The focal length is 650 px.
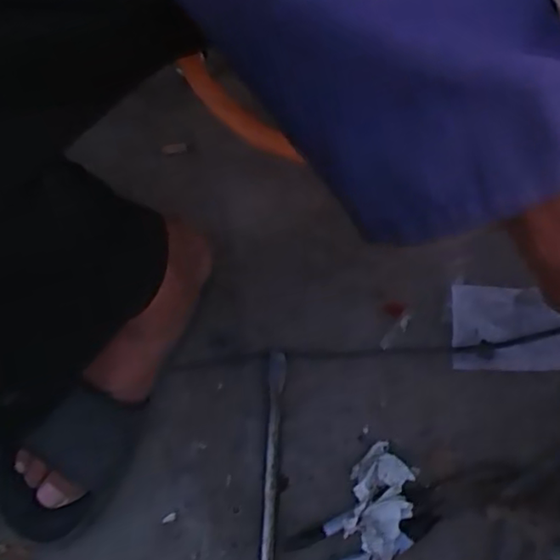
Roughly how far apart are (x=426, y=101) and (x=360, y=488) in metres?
0.357

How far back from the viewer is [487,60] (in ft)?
0.748

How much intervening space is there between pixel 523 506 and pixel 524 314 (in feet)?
0.604

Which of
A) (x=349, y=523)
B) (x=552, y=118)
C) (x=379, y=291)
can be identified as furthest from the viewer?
(x=379, y=291)

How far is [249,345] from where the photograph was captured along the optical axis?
1.876 feet

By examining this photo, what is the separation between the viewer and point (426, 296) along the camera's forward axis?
0.581 metres

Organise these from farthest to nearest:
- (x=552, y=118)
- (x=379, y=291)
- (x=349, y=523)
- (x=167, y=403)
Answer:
(x=379, y=291) → (x=167, y=403) → (x=349, y=523) → (x=552, y=118)

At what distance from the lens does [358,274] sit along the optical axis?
600mm

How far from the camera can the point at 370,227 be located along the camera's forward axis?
0.292 metres

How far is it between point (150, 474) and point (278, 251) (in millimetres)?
225

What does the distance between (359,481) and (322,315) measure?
0.150m

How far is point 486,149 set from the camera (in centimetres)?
23.9

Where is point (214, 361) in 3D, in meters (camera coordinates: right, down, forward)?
(-0.055, 0.070, 0.560)

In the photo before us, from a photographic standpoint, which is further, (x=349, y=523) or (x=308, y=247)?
(x=308, y=247)

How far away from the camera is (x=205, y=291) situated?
57.7 centimetres

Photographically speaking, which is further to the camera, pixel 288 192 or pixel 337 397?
pixel 288 192

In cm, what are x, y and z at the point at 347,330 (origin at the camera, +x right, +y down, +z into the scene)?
(6.0, 4.6, 58.0)

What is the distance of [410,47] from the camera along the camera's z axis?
230 mm

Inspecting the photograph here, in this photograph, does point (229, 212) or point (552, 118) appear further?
point (229, 212)

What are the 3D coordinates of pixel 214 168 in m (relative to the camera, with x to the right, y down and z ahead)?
(-0.061, -0.105, 0.630)

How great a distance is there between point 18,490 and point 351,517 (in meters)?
0.249

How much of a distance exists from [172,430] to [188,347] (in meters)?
0.070

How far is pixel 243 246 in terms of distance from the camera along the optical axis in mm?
606
